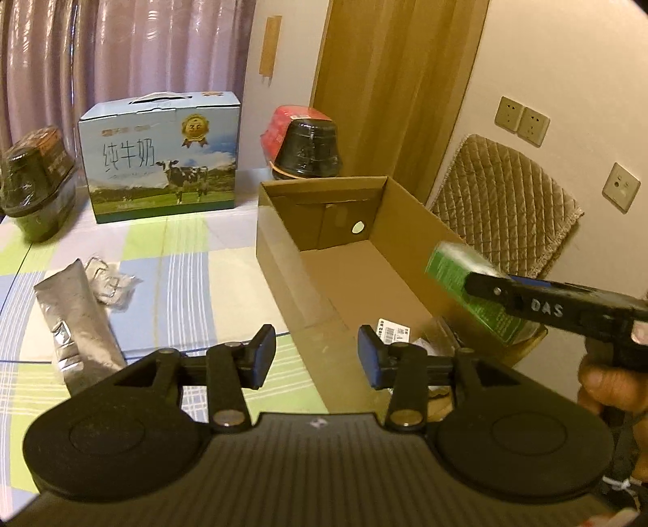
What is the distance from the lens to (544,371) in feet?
2.219

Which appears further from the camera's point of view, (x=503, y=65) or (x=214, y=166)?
(x=503, y=65)

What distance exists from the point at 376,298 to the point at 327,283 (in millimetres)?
73

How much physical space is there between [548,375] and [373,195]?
0.751 metres

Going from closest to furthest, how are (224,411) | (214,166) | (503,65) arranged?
(224,411) → (214,166) → (503,65)

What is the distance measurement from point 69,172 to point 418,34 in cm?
86.0

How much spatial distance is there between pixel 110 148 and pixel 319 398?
18.70 inches

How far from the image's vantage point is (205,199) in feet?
1.670

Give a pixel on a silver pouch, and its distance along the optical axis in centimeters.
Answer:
[77,320], 25.3 centimeters

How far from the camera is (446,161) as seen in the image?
37.45 inches

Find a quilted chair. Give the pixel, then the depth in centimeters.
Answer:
(506, 211), 69.6 centimeters

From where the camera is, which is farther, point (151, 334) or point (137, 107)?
point (137, 107)

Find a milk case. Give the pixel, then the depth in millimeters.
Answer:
[162, 162], 436 millimeters

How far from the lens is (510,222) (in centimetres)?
68.7

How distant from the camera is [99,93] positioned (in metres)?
0.922

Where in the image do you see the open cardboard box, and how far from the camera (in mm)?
(284, 260), 321 mm

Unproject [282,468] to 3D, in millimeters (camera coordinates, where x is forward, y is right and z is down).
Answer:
(47, -7, 38)

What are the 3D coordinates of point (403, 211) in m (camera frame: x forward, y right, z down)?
(0.440, 0.123, -0.076)

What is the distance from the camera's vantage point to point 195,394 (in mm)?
275

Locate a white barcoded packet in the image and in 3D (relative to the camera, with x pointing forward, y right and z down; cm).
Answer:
(391, 330), at (33.4, 7.9, 7.7)

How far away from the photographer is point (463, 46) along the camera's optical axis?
67.0 centimetres

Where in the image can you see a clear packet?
(109,284)

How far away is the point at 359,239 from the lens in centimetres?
52.6
